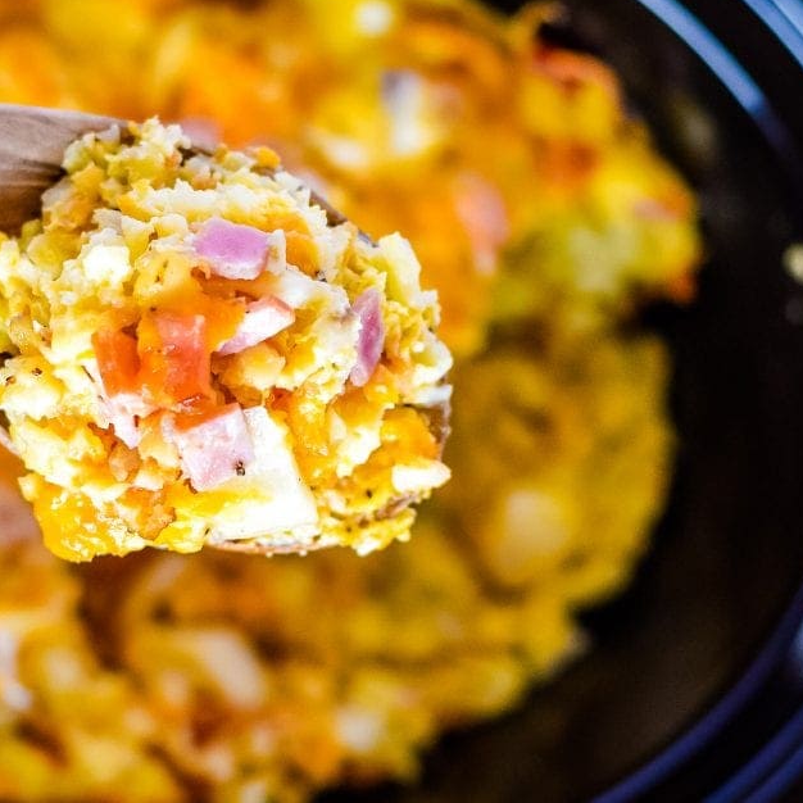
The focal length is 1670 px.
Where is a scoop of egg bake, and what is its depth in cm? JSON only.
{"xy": [204, 357], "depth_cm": 21.7}
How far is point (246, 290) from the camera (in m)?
0.217
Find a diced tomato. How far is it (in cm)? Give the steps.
Location: (175, 357)
Endpoints: (167, 311), (182, 402)
Size in the image = √((182 - 167)² + (402 - 311)²) = 92 px
Physical size ≈ 1.2 cm
Distance from the camera = focal length · physical size / size in the image = 1670 · 1.2 / 92 = 21.8 cm
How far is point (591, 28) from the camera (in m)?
0.315
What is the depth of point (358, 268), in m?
0.232
